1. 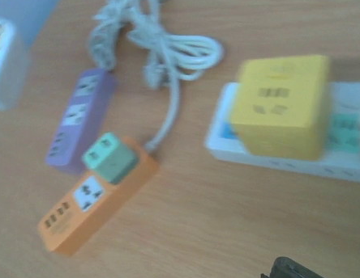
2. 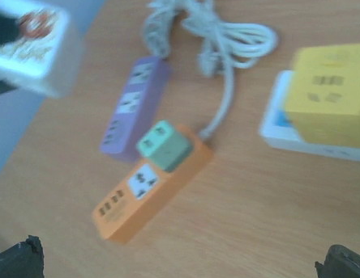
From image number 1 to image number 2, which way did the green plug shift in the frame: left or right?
right
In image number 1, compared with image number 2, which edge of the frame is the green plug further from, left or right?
right
